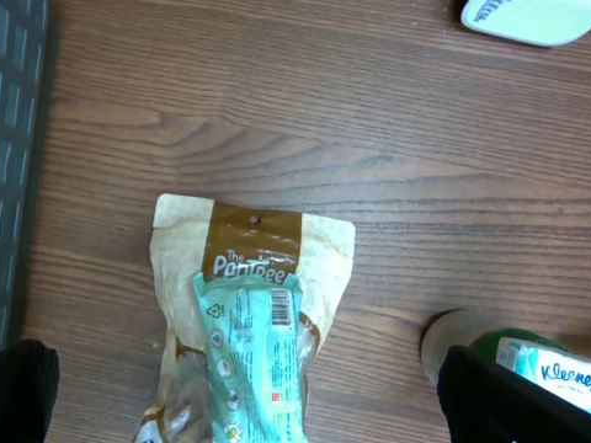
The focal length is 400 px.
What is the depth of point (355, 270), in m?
0.313
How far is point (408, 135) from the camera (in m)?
0.314
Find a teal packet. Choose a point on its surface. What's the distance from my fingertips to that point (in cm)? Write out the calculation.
Where the fingertips would meet: pixel (239, 363), depth: about 9.5 cm
Teal packet: pixel (249, 307), depth: about 26.5 cm
Ahead = object depth - fingertip depth = 26.5 - 9.5 = 17.0 cm
Right of the fingertips: about 0.5 cm
Down from the fingertips: about 2.2 cm
Distance = sqrt(ahead^2 + right^2 + down^2) = sqrt(17.0^2 + 0.5^2 + 2.2^2) = 17.1 cm
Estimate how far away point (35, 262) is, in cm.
31.7
